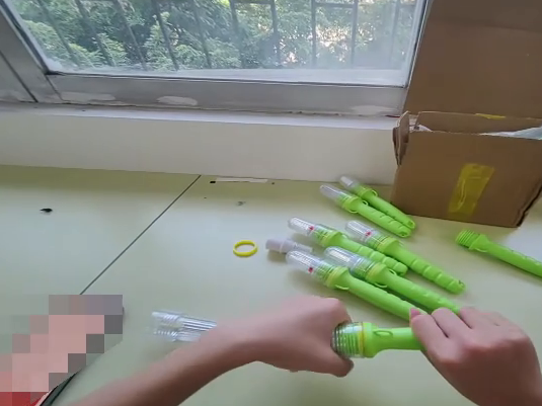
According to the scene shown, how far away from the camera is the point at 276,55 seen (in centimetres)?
521.3

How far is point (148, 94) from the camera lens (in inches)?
24.82

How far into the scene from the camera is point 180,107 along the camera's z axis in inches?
25.11

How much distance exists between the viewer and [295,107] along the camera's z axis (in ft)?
1.865

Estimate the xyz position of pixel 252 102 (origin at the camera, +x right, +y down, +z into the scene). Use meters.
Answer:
(-0.029, -0.236, 0.581)

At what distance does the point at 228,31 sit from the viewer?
489.4cm

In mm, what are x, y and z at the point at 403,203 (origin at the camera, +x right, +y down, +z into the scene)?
(212, 2, 477)

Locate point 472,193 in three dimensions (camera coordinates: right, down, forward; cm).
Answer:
(29.5, -1.8, 41.6)

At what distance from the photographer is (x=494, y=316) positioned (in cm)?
22.9

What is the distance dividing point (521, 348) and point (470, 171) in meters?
0.300

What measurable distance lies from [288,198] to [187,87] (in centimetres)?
30.9

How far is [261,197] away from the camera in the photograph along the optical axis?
578 mm

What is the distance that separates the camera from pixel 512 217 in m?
0.417

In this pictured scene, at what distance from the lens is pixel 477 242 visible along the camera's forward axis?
0.390 meters

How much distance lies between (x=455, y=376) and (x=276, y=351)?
136 millimetres
